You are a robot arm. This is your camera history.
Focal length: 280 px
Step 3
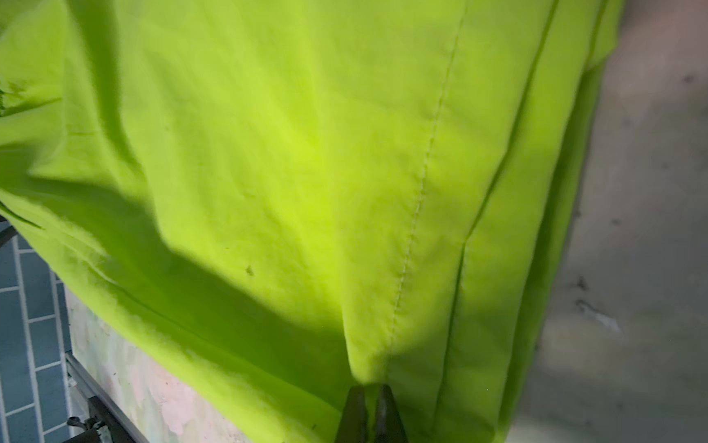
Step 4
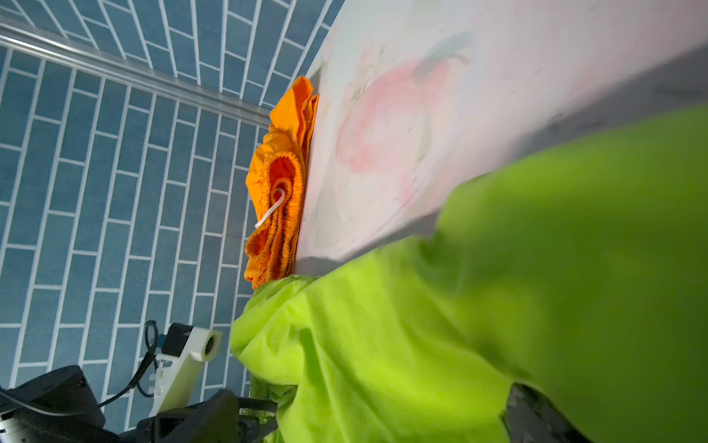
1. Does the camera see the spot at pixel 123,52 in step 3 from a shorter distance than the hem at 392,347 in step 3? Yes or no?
No
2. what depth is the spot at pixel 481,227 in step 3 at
Roughly 8.2 cm.
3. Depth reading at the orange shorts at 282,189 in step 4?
About 40.1 cm from the camera.
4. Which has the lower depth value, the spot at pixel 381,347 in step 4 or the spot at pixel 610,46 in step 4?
The spot at pixel 610,46 in step 4 is closer.
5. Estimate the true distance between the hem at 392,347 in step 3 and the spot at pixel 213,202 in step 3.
Estimated: 11.5 cm.
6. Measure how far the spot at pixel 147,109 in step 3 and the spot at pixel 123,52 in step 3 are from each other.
Looks like 5.2 cm.
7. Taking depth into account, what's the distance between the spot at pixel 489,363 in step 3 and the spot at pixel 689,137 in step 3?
Looks like 7.6 cm.
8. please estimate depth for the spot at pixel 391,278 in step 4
13.7 cm.
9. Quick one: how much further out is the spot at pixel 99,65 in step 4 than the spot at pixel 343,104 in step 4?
25.0 cm behind.
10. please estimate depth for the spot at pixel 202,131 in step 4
I'd estimate 64.4 cm.
